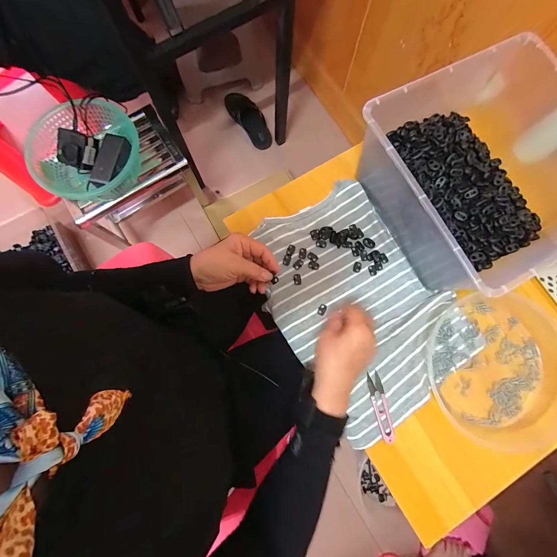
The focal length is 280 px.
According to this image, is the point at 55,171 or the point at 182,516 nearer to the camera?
the point at 182,516

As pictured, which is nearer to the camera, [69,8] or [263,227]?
[263,227]

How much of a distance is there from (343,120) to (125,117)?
0.718 m

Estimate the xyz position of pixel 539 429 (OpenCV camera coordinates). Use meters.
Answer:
(0.409, 0.237, 0.446)

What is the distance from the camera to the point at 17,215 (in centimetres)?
89.0

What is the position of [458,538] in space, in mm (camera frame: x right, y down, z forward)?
(525, 761, 831)

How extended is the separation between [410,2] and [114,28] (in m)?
0.671

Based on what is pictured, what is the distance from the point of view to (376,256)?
1.605 ft

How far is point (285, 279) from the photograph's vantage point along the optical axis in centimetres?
48.1

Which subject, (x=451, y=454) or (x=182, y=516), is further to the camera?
(x=451, y=454)

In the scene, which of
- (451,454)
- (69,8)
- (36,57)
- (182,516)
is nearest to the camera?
(182,516)

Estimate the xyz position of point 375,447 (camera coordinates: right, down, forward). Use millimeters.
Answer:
(160, 278, 467)

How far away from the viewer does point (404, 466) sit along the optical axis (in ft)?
1.484

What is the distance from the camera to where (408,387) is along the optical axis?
0.450 m

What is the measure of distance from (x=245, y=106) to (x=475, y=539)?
5.199 ft

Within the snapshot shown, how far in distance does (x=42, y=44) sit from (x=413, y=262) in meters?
0.941

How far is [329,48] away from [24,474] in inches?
45.79

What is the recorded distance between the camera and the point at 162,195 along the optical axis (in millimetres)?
965

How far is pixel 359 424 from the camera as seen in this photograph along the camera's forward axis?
438 millimetres

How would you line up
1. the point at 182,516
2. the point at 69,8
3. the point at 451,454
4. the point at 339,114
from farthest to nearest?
the point at 339,114
the point at 69,8
the point at 451,454
the point at 182,516

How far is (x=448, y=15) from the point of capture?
1.832 ft

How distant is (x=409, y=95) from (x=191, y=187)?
75.4 centimetres

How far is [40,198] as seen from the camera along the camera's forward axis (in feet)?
3.349
